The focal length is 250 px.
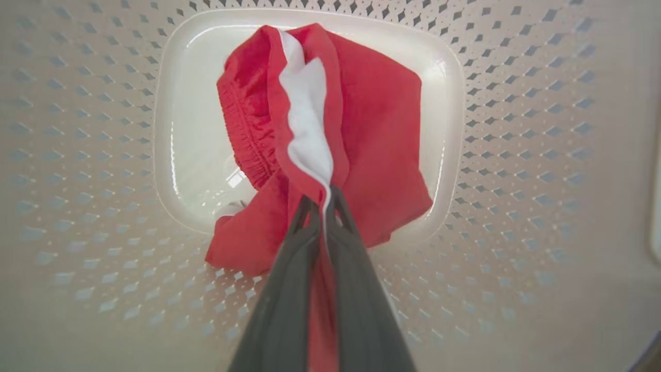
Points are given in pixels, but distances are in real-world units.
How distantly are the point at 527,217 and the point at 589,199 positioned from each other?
3.7 cm

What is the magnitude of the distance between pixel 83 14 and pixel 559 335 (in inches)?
11.57

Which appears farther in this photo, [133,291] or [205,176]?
[205,176]

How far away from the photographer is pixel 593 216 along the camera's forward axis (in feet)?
0.364

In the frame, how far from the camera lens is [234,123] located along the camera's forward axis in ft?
0.628

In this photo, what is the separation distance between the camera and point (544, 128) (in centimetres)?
14.1

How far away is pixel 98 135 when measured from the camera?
158 millimetres

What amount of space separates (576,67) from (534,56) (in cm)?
2.7

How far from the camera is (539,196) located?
13.9cm

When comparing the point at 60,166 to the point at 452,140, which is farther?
the point at 452,140

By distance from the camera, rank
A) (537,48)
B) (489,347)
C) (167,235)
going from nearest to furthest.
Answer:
(489,347) < (537,48) < (167,235)

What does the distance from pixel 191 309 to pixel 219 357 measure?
35mm

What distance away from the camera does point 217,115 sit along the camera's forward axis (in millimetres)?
218

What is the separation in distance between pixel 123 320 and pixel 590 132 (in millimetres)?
244

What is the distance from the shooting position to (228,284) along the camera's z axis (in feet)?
0.511

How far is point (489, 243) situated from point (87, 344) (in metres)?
0.221

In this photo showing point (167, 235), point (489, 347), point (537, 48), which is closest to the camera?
point (489, 347)

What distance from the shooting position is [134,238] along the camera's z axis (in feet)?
0.535

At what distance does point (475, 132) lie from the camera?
197mm

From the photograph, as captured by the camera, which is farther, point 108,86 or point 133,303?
point 108,86

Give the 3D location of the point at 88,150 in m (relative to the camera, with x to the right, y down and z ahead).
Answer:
(-0.148, -0.018, 0.151)

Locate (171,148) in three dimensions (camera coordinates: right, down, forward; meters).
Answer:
(-0.135, -0.027, 0.216)

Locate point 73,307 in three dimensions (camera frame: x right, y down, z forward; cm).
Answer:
(-11.7, 5.9, 11.0)
